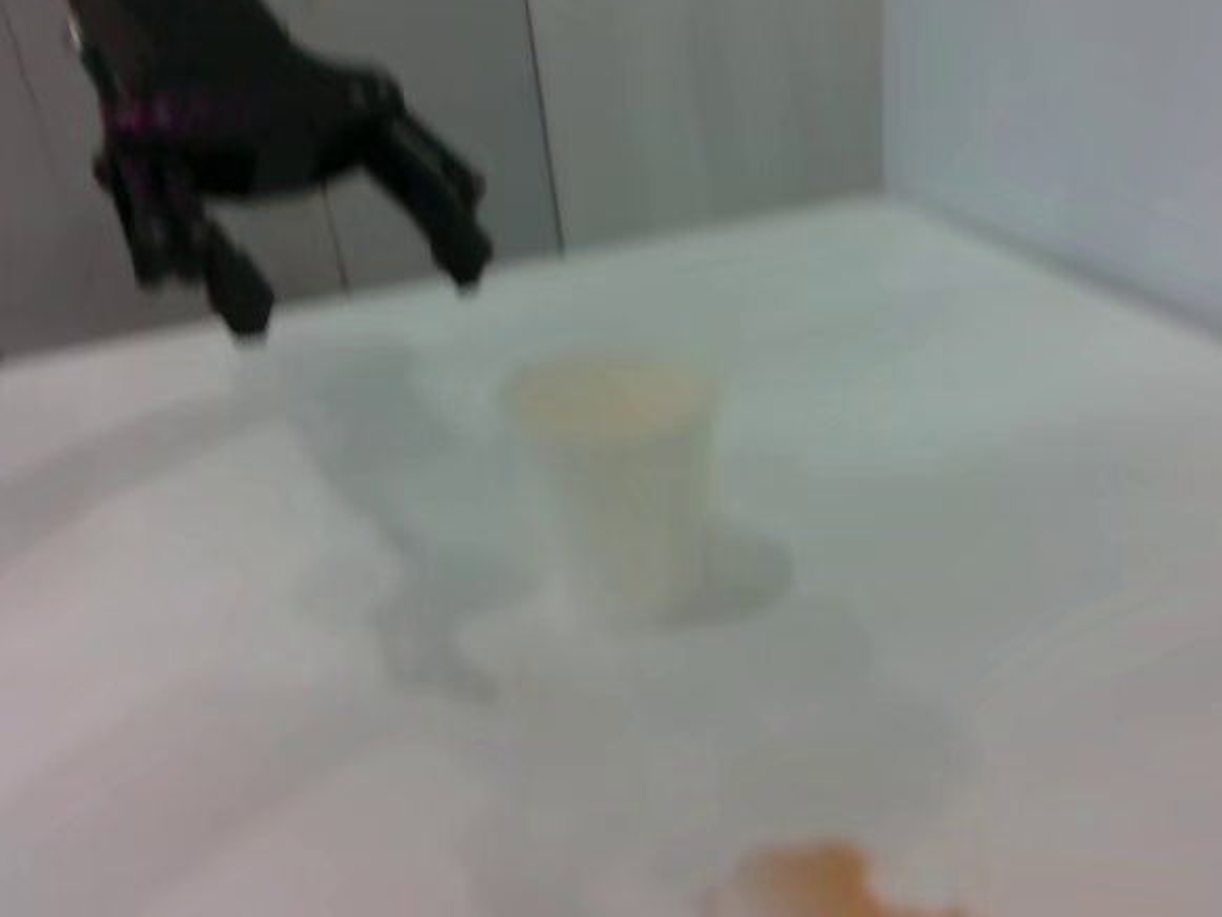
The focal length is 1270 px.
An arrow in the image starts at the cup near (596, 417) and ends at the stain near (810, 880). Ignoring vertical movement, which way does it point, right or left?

right

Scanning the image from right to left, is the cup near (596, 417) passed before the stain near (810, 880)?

no

